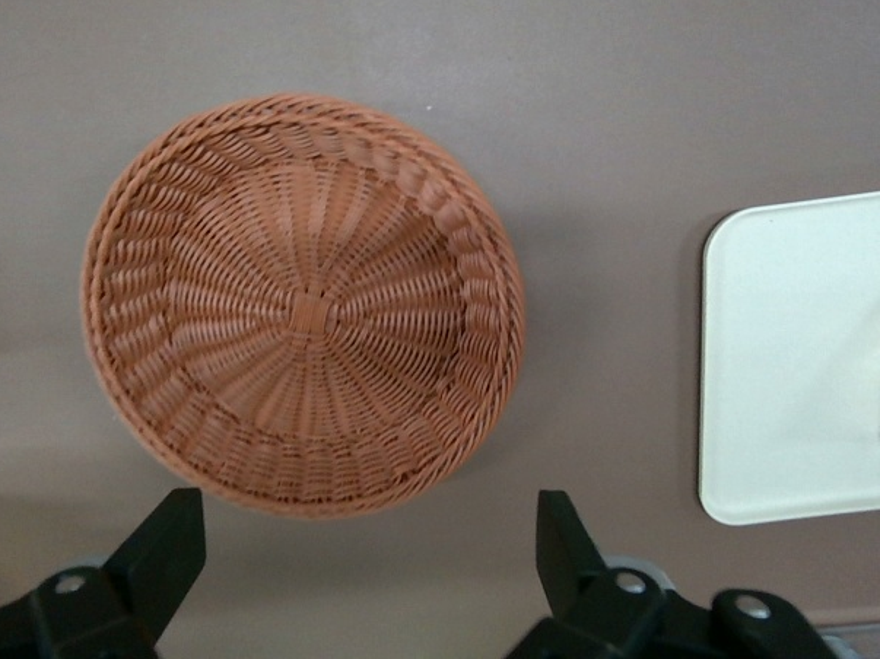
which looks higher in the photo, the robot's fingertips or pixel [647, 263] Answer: pixel [647, 263]
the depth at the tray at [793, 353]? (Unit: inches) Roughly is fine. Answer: about 17 in
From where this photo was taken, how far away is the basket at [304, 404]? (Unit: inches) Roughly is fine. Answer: about 17 in
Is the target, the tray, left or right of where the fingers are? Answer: right
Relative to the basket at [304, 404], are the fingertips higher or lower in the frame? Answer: lower
